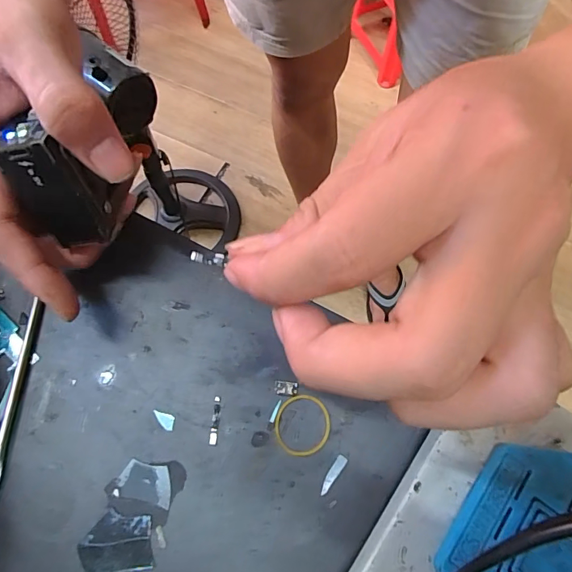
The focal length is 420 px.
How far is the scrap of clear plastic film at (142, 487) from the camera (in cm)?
19.9
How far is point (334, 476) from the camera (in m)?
0.20
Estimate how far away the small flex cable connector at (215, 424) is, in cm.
20.9
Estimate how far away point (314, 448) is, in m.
0.21
